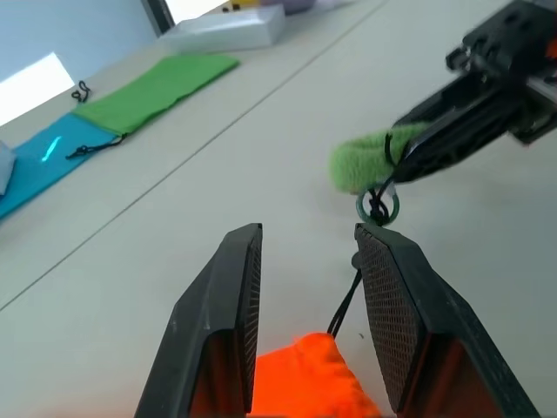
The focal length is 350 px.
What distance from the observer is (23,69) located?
27.73 inches

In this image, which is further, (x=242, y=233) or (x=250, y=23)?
(x=250, y=23)

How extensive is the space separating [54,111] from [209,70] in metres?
0.253

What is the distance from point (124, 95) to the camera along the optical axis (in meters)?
0.477

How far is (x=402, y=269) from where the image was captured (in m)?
0.073

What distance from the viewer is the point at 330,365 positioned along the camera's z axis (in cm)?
14.1

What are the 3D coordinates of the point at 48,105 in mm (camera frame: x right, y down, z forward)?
(-366, -169, 542)

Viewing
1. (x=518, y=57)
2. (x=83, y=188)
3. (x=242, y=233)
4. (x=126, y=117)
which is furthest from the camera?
(x=126, y=117)

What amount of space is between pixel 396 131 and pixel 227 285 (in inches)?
5.45

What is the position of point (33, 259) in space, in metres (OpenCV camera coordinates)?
(-0.200, 0.039, 0.279)

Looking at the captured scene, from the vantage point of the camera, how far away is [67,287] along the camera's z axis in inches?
9.67

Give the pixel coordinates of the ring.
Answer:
(397, 208)

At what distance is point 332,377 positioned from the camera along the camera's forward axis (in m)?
0.137

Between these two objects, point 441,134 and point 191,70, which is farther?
point 191,70

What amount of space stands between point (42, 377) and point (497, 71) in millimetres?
290

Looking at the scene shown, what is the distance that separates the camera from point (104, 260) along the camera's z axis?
0.843 ft

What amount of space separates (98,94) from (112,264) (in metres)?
0.375

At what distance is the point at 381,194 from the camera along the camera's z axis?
174 millimetres
